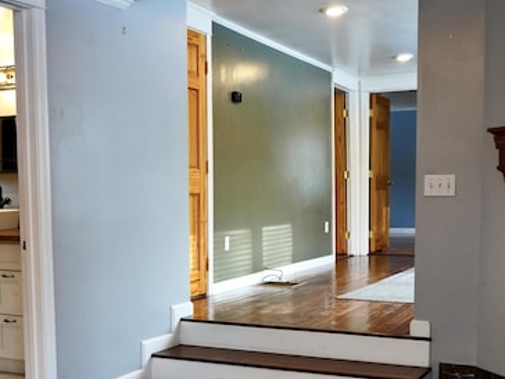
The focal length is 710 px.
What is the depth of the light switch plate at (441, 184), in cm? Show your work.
Opposite edges: (423, 185), (455, 185)
True size: about 17.4 cm
Size in pixels = 455 - 423 = 32 px
Depth = focal length * true size / size in pixels = 710 * 17.4 / 32 = 386.1 cm
